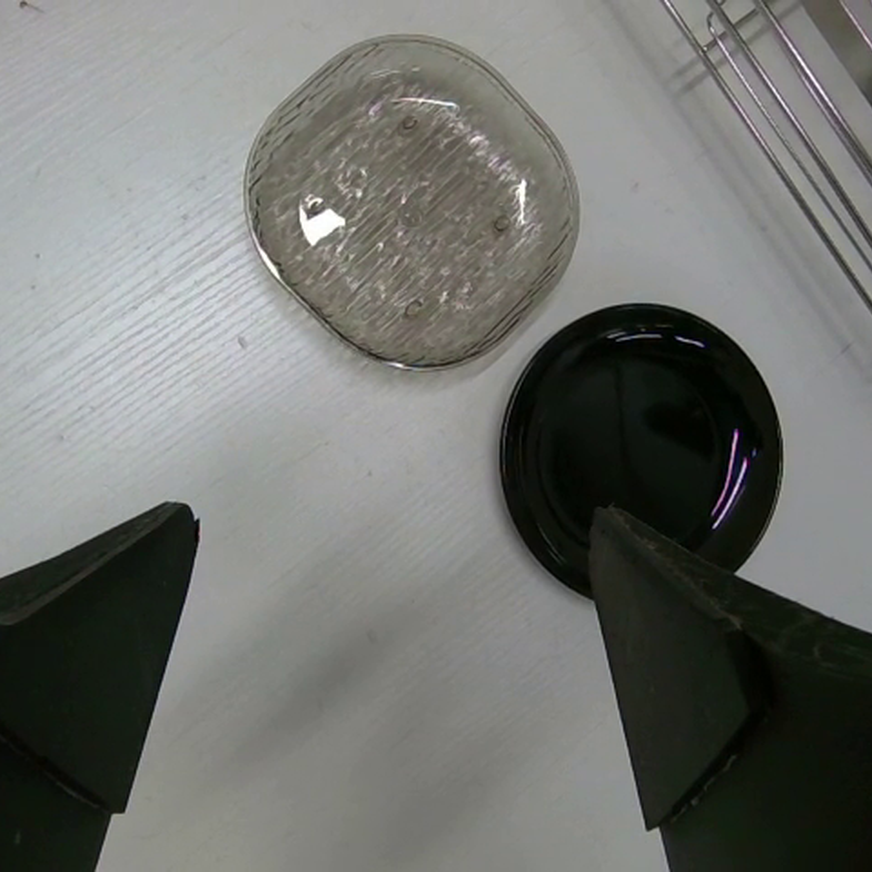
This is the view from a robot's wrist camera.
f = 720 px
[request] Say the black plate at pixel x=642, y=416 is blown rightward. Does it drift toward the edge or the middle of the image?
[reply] the edge
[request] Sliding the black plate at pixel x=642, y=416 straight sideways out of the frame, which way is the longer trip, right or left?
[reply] left
